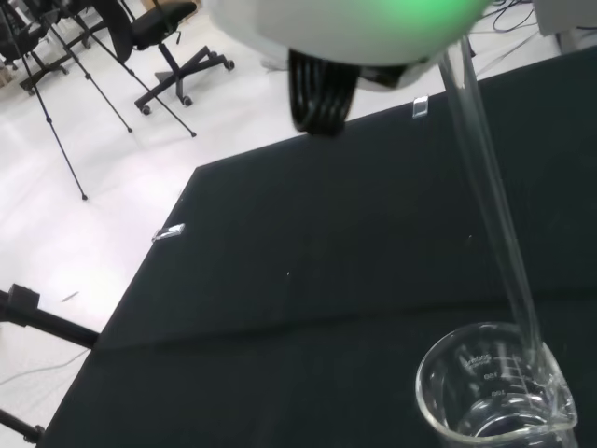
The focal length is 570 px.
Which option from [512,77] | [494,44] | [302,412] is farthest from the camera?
[494,44]

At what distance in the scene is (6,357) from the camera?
7.367 ft

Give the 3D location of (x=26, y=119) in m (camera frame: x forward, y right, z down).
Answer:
(4.945, -2.361, -0.911)

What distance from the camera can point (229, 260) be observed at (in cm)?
62.9

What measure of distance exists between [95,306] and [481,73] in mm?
1710

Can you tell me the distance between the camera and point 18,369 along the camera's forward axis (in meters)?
2.149

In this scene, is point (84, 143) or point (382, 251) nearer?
point (382, 251)

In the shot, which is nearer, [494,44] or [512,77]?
[512,77]

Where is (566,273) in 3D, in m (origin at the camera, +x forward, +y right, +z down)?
(0.424, 0.196, 0.036)

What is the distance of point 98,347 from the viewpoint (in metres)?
0.616

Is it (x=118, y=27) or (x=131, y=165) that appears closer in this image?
(x=131, y=165)

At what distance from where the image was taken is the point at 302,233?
606mm

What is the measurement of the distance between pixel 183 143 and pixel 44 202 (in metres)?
0.941

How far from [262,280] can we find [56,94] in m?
5.185

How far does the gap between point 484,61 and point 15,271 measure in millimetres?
2297

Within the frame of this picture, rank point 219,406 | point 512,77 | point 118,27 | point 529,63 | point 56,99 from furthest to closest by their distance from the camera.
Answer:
point 56,99 > point 118,27 > point 529,63 > point 512,77 > point 219,406

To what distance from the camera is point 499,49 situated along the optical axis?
7.420 feet

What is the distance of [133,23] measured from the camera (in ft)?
11.275

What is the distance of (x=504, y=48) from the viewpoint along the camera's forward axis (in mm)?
2249

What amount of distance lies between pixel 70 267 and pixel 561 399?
251.6 cm

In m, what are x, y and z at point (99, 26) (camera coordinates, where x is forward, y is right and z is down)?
(5.001, -1.756, -1.727)

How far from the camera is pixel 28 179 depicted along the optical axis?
12.157 feet

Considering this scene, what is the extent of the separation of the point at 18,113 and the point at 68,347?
12.834 ft
